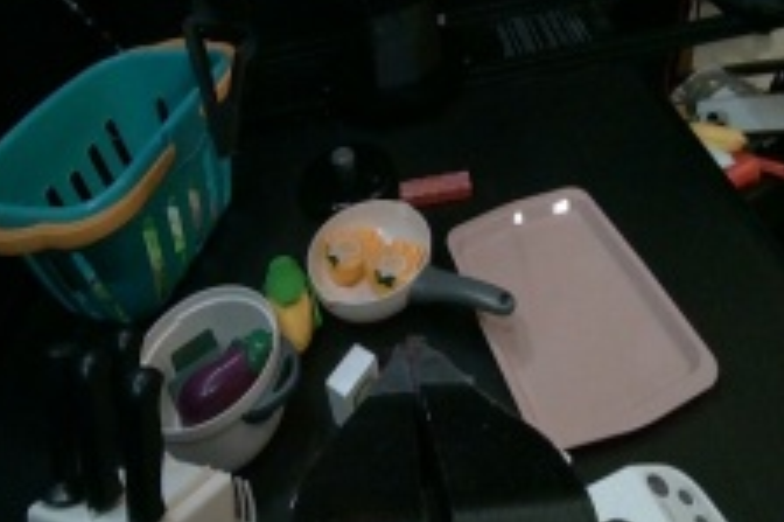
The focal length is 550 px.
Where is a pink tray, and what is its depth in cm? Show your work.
Location: (593, 348)
Edge pixels: (525, 201), (638, 426)
Size in pixels = sqrt((638 - 525)^2 + (426 - 201)^2) = 252 px
Real size: about 20.1 cm
Distance = focal length * real size / size in pixels = 550 * 20.1 / 252 = 43.9 cm
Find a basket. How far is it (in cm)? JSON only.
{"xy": [110, 148], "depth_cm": 59.0}
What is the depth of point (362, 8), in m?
0.65
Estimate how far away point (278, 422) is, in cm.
40.3
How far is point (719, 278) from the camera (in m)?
0.43
